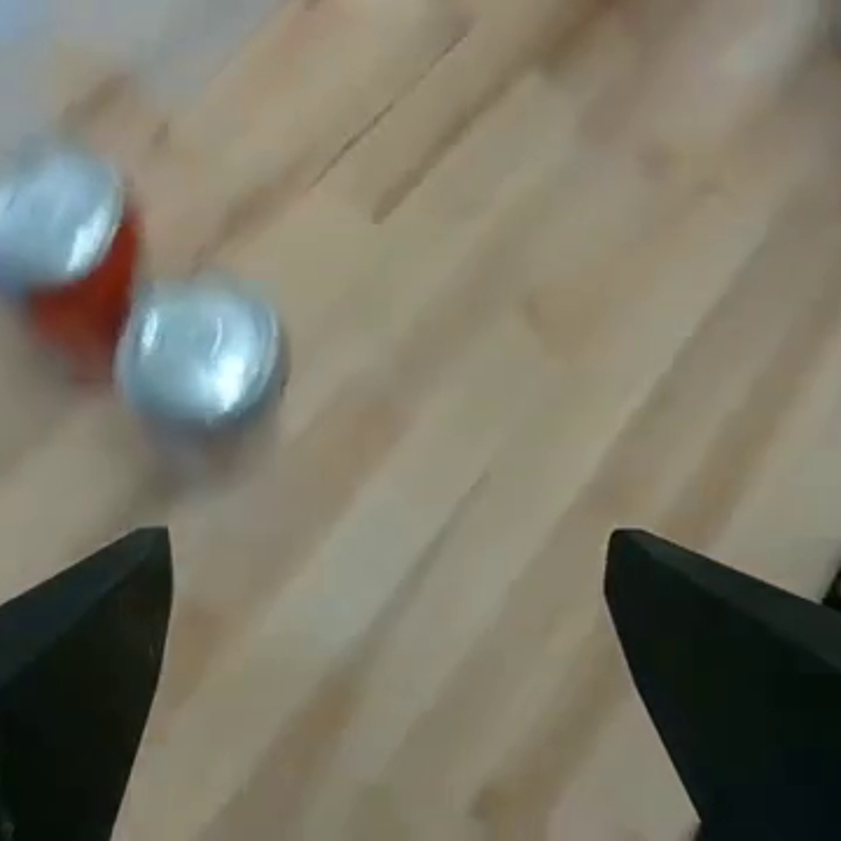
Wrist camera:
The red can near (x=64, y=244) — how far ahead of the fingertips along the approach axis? About 7.2 inches.
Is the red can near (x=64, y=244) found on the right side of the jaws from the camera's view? No.
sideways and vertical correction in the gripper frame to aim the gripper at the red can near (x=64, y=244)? 4.1 inches left, 1.0 inches up.
